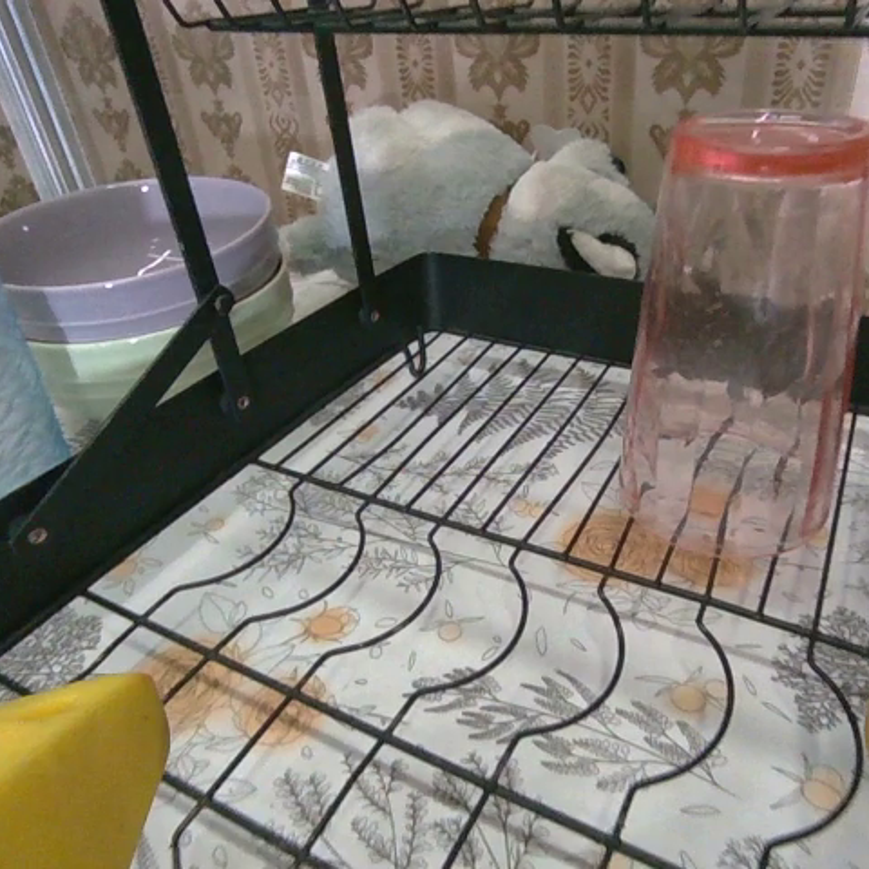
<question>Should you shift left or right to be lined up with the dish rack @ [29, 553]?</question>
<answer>left</answer>
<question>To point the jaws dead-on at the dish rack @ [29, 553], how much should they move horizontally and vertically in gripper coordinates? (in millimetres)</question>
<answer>left: 162 millimetres / down: 64 millimetres</answer>
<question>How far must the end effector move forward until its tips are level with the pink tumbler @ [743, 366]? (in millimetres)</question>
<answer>146 millimetres</answer>
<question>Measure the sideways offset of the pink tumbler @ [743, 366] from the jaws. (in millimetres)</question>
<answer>right: 76 millimetres</answer>
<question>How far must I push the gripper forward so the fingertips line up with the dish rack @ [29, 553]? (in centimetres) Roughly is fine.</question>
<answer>13 centimetres</answer>
